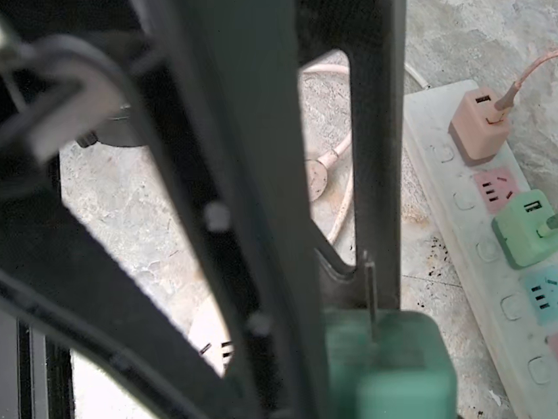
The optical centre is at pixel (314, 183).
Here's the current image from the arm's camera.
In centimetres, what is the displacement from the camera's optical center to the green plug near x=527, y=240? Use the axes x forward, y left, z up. (30.3, -12.9, -3.5)
